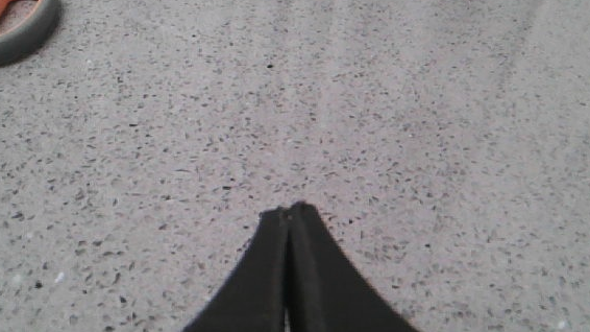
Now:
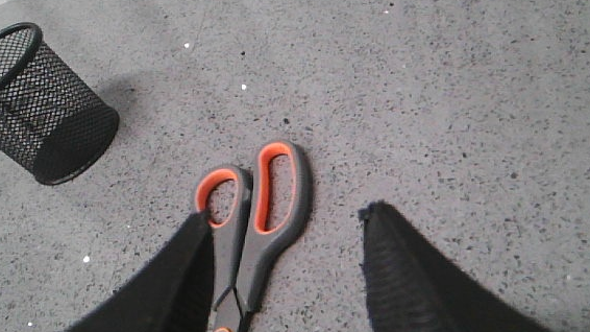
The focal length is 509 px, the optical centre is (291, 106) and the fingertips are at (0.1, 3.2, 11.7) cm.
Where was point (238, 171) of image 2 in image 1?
out of view
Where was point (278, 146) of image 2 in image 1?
out of view
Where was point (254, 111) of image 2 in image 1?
out of view
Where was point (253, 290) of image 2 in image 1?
out of view
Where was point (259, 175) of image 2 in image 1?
out of view
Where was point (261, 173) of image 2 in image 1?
out of view
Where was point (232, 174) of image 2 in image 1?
out of view
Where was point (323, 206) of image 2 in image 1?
[58, 46]
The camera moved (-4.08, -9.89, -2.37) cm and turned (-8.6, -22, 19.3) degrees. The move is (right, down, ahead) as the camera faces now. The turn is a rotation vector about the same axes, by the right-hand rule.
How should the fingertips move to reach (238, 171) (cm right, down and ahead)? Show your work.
Match in image 1: out of view, so can't triangulate
Estimated depth ≈ 31.6 cm
Right of the camera = (x - centre x) * depth / focal length = (238 - 291) * 31.6 / 509 = -3.3 cm
Down from the camera = (y - centre y) * depth / focal length = (171 - 106) * 31.6 / 509 = 4.0 cm
Offset = (right, down, depth) - fingertips = (-3.3, 4.0, 31.6) - (0.1, 3.2, 11.7) = (-3.4, 0.8, 19.9) cm
Between the fingers? no
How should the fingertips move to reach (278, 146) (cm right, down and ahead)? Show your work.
Match in image 1: out of view, so can't triangulate
Estimated depth ≈ 31.6 cm
Right of the camera = (x - centre x) * depth / focal length = (278 - 291) * 31.6 / 509 = -0.8 cm
Down from the camera = (y - centre y) * depth / focal length = (146 - 106) * 31.6 / 509 = 2.5 cm
Offset = (right, down, depth) - fingertips = (-0.8, 2.5, 31.6) - (0.1, 3.2, 11.7) = (-0.9, -0.7, 19.9) cm
Between the fingers? no
